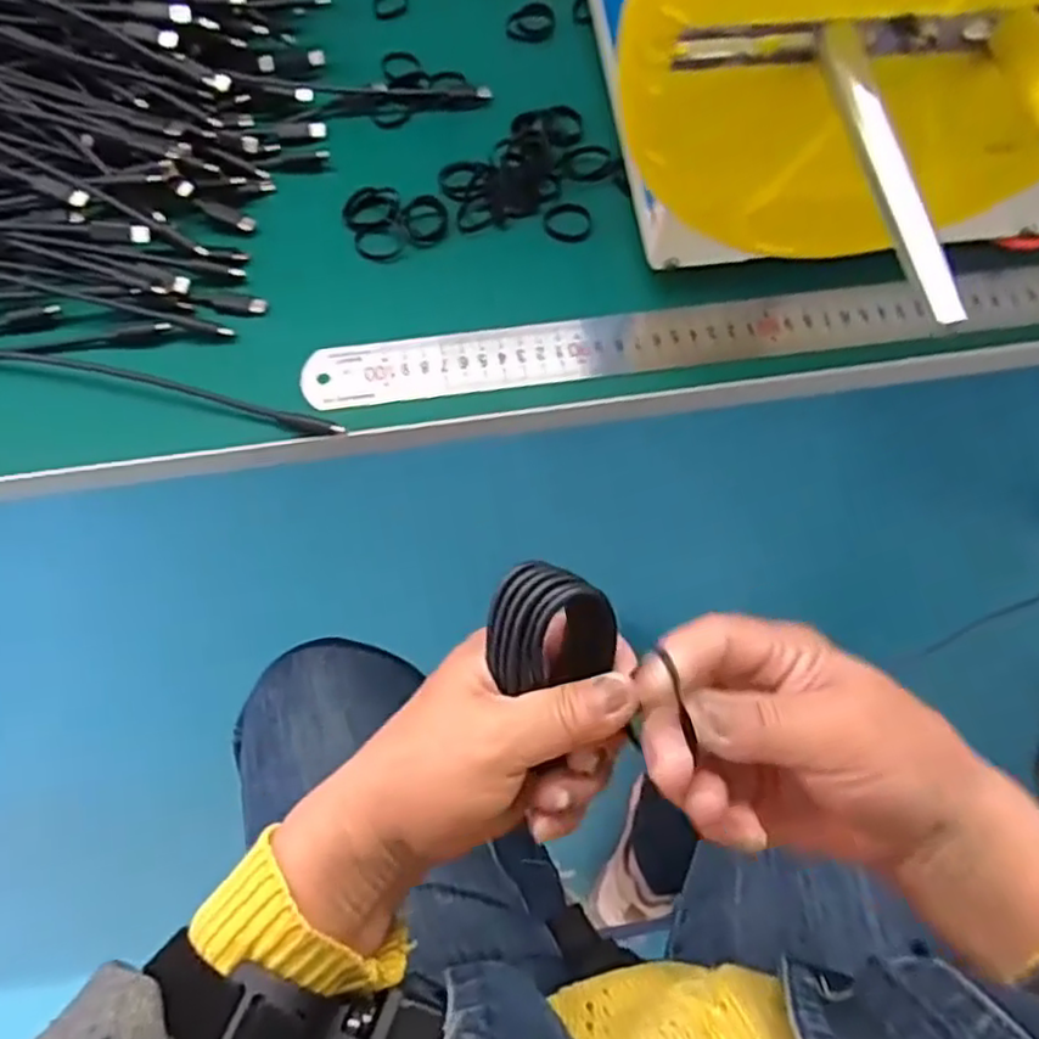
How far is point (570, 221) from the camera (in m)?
0.45
